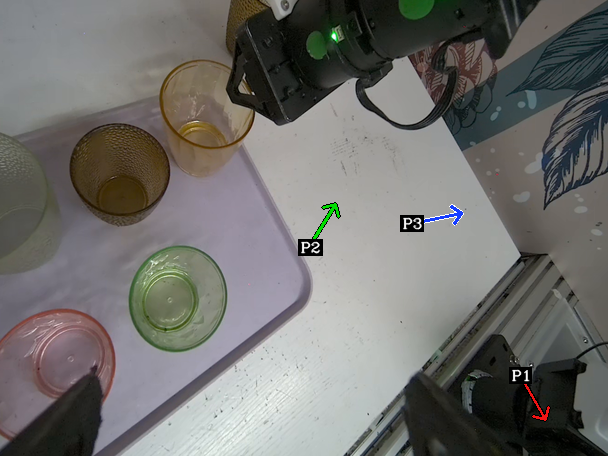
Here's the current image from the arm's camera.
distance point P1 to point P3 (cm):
27.5
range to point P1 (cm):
35.9
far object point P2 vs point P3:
point P3
